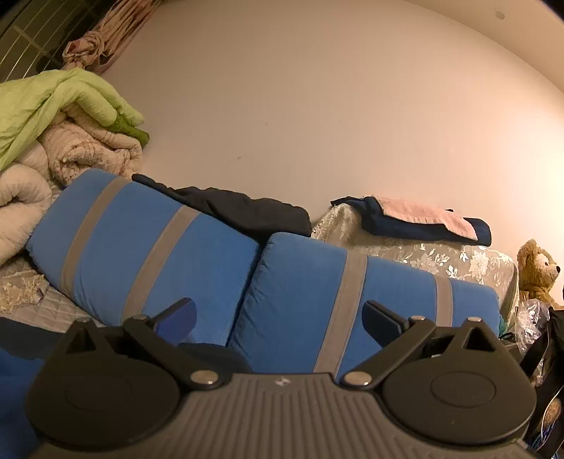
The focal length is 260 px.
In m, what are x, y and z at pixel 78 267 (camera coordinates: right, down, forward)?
(-0.428, 0.062, 0.435)

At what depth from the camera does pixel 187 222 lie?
51.6 cm

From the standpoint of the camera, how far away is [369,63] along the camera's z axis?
870 millimetres

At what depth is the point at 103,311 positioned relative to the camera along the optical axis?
1.407ft

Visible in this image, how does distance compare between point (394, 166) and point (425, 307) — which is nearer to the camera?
point (425, 307)

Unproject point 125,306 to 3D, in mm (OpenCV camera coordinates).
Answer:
(-295, 130, 429)

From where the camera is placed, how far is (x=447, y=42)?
0.852 m

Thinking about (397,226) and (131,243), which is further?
(397,226)

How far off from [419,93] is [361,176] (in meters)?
0.485

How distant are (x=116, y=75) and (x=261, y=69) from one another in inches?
33.64

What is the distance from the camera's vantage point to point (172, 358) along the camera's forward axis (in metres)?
0.063

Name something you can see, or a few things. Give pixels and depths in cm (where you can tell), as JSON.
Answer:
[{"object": "teddy bear", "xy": [538, 268]}, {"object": "dark garment", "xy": [240, 208], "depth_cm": 59.4}]

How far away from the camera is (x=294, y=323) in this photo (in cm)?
43.6

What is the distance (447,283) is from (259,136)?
0.740 meters

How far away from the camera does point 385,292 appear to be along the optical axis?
0.454 m

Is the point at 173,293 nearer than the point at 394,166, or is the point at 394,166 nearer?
the point at 173,293

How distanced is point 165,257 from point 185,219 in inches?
3.66

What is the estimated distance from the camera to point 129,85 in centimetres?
99.1
